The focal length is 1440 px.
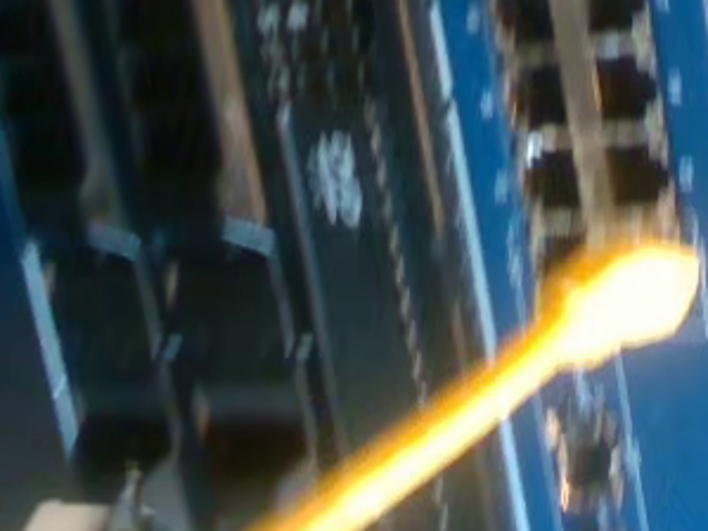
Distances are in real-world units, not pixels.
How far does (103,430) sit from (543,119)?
105mm

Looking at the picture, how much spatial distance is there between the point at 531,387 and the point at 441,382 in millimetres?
15

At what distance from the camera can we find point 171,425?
263 millimetres

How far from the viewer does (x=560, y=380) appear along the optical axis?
9.20 inches

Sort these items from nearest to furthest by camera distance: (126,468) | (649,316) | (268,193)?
1. (649,316)
2. (268,193)
3. (126,468)

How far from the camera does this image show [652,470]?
0.230 meters

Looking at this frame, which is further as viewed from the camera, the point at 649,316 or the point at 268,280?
the point at 268,280

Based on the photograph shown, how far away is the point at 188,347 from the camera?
0.837 feet

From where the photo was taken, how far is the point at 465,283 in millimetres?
231

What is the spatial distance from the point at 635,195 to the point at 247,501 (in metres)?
0.090

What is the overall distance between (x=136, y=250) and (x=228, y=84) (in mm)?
38

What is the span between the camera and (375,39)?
220 mm

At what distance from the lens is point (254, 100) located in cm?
23.5

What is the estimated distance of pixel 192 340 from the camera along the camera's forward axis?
254 mm

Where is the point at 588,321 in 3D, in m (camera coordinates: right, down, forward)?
(0.033, 0.008, 0.204)

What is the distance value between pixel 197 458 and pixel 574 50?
0.101 metres

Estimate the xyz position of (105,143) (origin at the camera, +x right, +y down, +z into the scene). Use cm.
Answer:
(-4.2, -2.1, 25.0)

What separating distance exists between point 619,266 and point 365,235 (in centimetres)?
4.3

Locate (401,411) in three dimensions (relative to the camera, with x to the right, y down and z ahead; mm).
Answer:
(8, 24, 238)

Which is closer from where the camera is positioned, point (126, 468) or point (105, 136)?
point (105, 136)

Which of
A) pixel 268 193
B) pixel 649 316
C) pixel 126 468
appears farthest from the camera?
pixel 126 468

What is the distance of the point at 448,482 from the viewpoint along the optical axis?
0.240 m

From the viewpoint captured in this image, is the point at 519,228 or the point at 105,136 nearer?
the point at 519,228
